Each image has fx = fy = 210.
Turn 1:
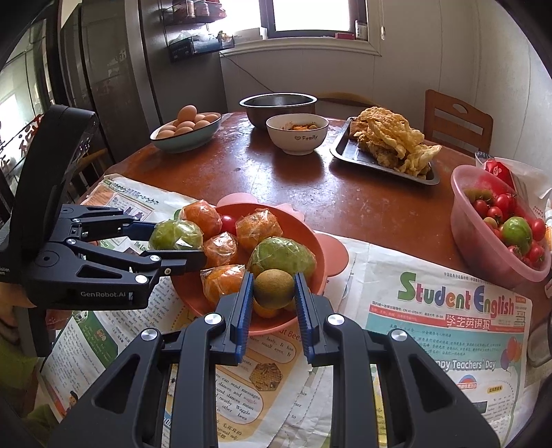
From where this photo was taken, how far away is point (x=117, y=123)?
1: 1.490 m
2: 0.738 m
2: 0.738 m
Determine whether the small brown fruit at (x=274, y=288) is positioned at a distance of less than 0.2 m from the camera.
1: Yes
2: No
1: Yes
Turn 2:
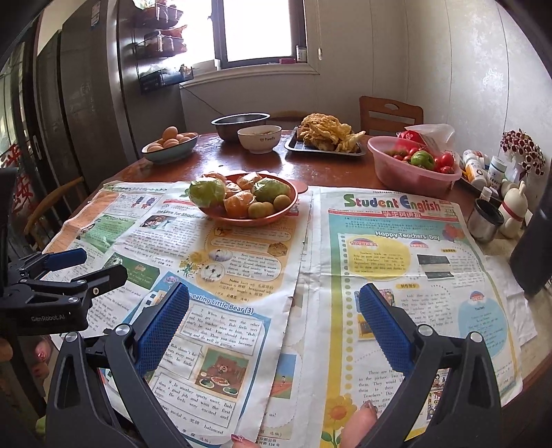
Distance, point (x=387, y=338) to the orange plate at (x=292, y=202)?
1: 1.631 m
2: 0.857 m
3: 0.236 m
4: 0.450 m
3: 0.236 m
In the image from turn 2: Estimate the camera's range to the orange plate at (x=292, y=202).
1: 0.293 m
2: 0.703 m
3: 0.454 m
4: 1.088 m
1: 0.293 m
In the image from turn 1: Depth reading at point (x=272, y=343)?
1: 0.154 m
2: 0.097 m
1: 0.154 m
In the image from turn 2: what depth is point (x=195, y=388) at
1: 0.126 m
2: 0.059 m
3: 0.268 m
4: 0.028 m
1: 0.126 m
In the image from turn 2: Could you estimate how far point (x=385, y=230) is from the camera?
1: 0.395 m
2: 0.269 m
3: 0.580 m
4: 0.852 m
2: 0.269 m
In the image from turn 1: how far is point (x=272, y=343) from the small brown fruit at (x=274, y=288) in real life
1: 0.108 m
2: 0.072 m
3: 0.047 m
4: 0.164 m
2: 0.072 m
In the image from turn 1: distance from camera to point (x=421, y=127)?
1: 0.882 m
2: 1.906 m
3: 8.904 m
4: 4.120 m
1: 0.882 m
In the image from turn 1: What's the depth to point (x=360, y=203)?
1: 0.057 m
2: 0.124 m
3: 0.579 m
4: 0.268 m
4: 0.268 m
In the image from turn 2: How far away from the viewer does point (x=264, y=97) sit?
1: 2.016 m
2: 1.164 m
2: 1.164 m
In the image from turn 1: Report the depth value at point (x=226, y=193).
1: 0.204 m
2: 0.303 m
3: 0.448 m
2: 0.303 m
